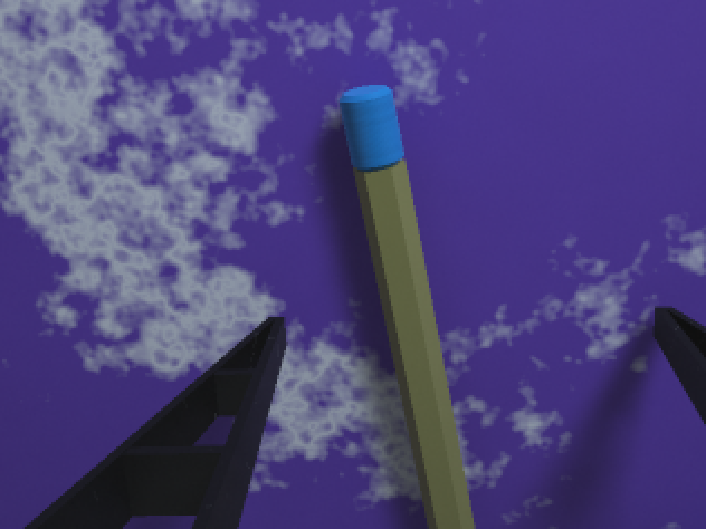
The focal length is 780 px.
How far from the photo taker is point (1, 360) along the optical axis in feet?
0.564

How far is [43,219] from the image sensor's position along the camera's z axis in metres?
0.158

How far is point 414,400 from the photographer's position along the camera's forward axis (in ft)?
0.514

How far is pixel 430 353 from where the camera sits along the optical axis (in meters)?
0.153

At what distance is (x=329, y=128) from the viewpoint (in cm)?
14.5

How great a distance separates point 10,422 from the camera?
0.178 meters
